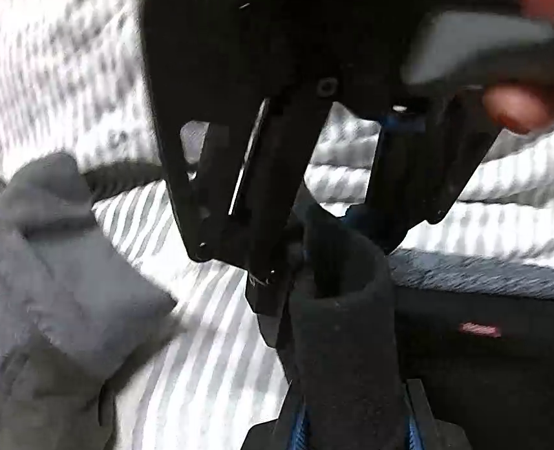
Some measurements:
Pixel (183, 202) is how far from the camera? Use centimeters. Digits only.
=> 11.1
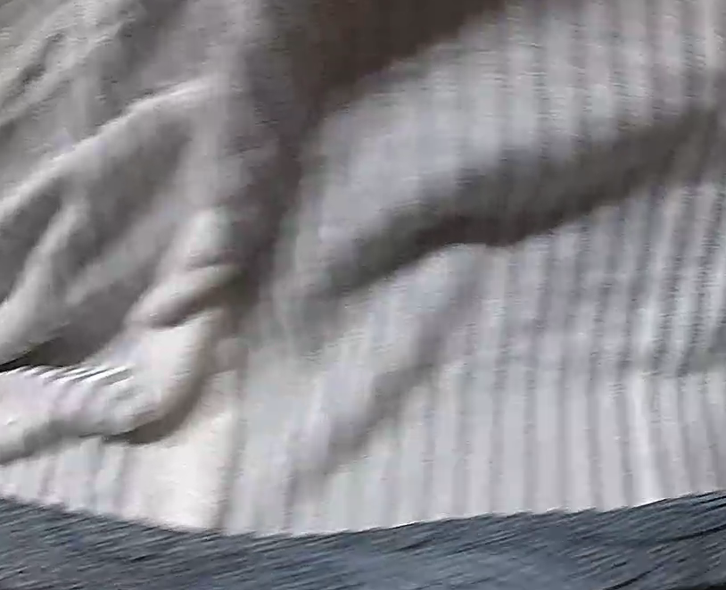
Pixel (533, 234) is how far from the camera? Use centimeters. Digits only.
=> 21.8
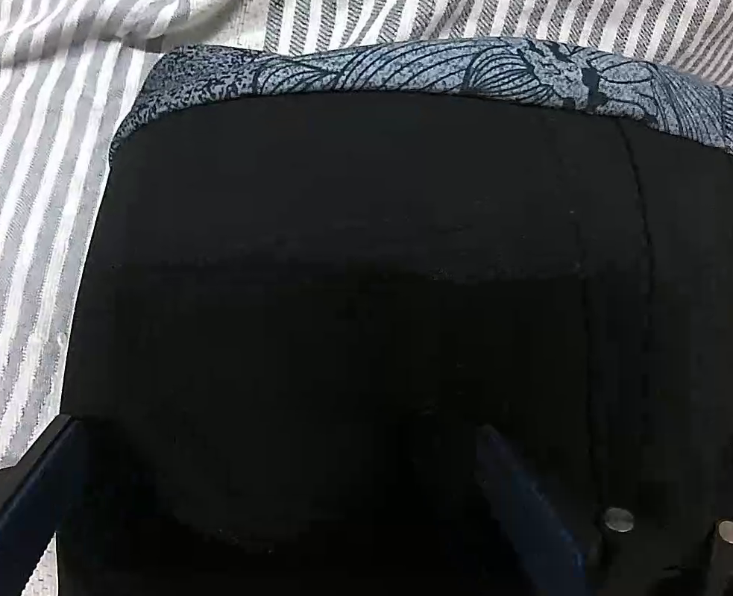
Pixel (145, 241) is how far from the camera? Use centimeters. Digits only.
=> 10.6
